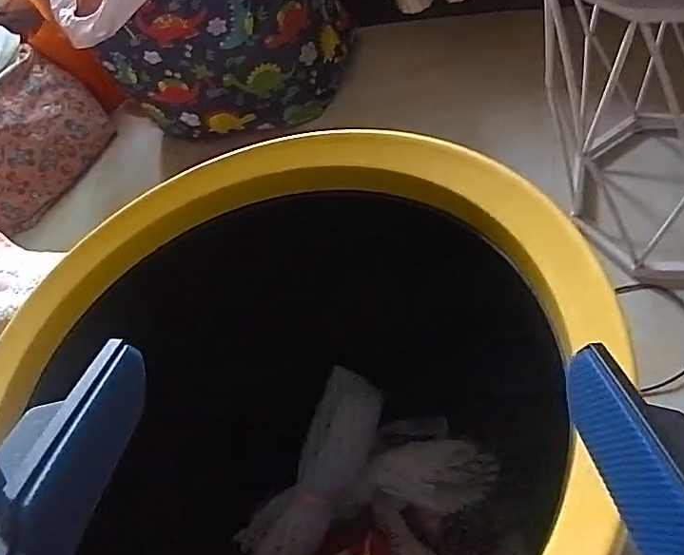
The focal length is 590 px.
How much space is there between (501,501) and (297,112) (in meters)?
1.011

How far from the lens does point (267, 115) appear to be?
1.181 meters

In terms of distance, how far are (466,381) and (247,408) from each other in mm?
134

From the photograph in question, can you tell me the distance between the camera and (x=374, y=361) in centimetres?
34.8

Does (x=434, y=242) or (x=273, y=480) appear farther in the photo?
(x=273, y=480)

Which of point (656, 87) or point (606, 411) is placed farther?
point (656, 87)

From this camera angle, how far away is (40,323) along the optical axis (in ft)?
0.854

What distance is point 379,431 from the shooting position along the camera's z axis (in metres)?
0.359

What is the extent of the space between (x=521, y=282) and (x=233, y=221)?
14.7 centimetres

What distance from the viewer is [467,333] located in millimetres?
279

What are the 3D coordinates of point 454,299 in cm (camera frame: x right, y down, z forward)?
(5.2, 1.1, 26.8)

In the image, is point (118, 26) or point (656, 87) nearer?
point (656, 87)

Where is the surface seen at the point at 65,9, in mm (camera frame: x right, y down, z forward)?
(-571, -525, 997)

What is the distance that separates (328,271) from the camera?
0.983ft

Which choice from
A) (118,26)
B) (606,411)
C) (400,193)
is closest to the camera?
(606,411)

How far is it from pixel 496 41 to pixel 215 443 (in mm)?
1095

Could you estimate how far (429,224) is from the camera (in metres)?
0.246

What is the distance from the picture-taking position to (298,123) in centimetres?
121.2

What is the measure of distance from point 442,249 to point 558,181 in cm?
72.2

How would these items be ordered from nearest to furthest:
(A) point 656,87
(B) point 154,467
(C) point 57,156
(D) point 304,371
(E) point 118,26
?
(B) point 154,467
(D) point 304,371
(A) point 656,87
(E) point 118,26
(C) point 57,156

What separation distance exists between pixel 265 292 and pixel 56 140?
51.16 inches

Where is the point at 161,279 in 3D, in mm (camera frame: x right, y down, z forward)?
(-94, 3, 294)

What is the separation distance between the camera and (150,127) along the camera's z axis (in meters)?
1.463
